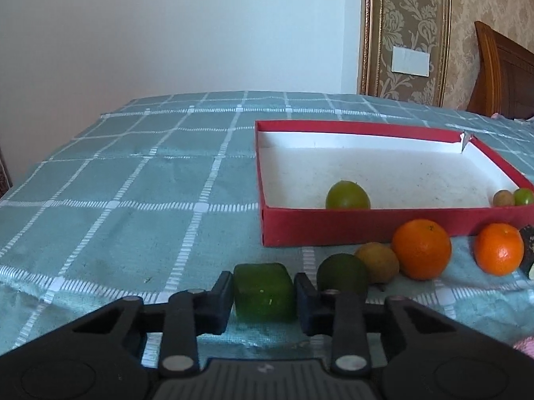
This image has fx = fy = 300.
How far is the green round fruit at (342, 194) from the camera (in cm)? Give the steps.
True span ~ 3.0 cm
Opposite edges: (327, 194), (367, 194)
Span in pixels = 367 - 327 = 40 px
Distance from the camera = focal length * true span / span in pixels = 300 * 3.0 / 40 = 22.5 cm
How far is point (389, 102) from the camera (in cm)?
62.6
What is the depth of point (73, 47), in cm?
63.6
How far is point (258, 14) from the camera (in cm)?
73.9
